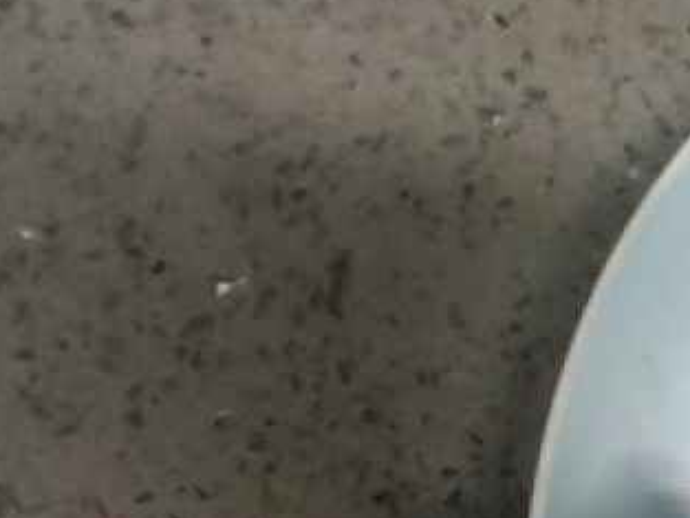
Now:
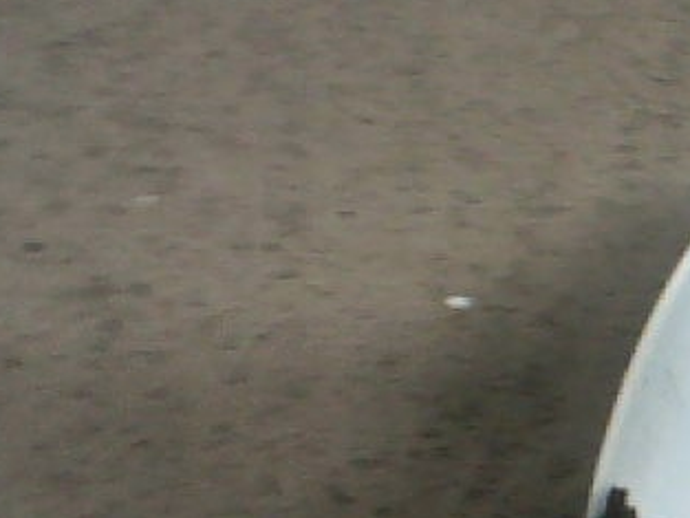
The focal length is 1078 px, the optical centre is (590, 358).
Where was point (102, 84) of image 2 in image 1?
out of view
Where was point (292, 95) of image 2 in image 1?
out of view
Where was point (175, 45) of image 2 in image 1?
out of view
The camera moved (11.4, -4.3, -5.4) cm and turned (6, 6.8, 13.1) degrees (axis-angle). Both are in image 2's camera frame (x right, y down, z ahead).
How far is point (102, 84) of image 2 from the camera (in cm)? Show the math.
Match in image 1: out of view, so can't triangulate
Depth by eye ≈ 25.5 cm
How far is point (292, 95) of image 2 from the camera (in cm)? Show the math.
Match in image 1: out of view, so can't triangulate
Depth by eye ≈ 26.4 cm
